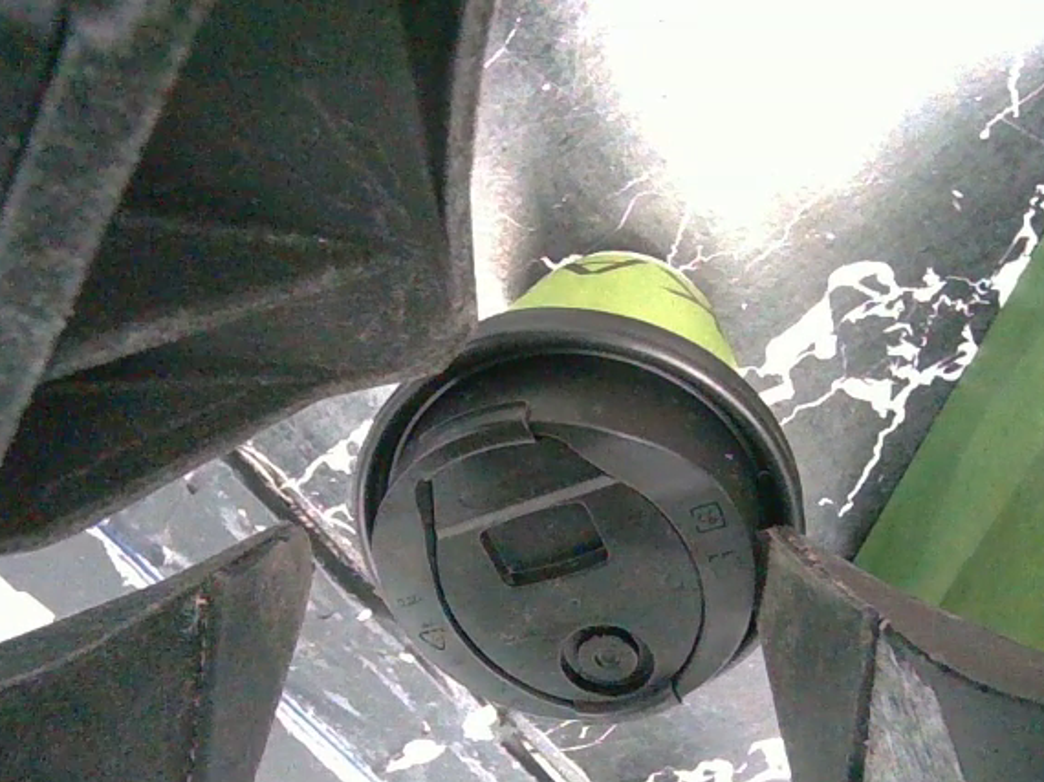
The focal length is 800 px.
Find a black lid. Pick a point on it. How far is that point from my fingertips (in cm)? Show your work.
Where the fingertips would meet: pixel (525, 542), depth ~ 14.9 cm
Black lid: pixel (579, 477), depth ~ 13.2 cm
Ahead = object depth - fingertip depth = 13.2 - 14.9 = -1.7 cm
Right of the fingertips ~ 1.0 cm
Down from the fingertips ~ -1.3 cm
Total distance = sqrt(ahead**2 + right**2 + down**2) = sqrt((-1.7)**2 + 1.0**2 + (-1.3)**2) = 2.4 cm
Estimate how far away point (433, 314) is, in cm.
10.4
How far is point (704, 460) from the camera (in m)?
0.13
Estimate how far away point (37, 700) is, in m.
0.07
